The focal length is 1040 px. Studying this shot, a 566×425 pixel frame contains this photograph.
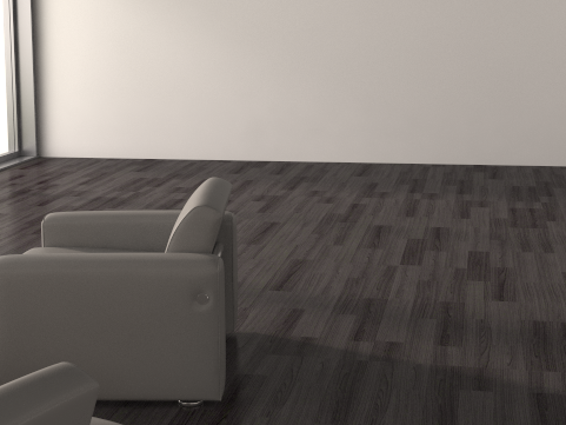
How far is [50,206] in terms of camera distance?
7532 millimetres

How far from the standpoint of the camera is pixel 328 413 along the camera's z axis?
3735mm

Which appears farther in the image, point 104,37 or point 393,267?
point 104,37

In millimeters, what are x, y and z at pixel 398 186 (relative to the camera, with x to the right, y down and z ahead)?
(901, -206, 8214)

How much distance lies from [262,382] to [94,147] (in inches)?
246

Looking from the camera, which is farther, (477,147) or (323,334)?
(477,147)

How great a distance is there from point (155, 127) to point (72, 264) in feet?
20.2

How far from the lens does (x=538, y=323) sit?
4.74m

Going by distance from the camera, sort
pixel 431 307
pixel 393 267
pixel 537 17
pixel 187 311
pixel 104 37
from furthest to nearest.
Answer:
pixel 104 37, pixel 537 17, pixel 393 267, pixel 431 307, pixel 187 311

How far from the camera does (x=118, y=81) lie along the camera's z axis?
9.74 metres

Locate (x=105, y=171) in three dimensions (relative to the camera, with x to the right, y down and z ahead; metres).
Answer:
(-1.56, -0.36, 9.11)

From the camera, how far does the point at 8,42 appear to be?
9.71 metres

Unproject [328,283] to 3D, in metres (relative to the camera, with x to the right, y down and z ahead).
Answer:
(0.23, 0.36, 5.43)

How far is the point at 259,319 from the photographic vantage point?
4819mm

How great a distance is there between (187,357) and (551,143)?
20.0 feet

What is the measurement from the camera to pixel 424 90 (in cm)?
922

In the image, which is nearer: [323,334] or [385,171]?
[323,334]

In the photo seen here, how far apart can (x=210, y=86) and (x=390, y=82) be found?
5.44 feet

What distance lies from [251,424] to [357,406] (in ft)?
1.32

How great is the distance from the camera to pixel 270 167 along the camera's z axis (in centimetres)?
922

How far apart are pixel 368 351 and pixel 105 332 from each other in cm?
120

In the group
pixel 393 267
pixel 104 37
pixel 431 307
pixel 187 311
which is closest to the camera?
pixel 187 311

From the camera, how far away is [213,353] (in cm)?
373
